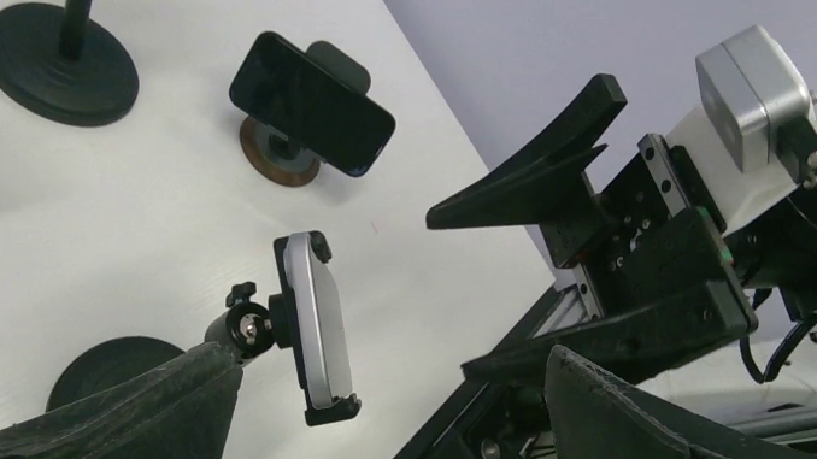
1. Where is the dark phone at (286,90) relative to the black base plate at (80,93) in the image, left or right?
right
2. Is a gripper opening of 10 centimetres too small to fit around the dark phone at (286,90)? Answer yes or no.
no
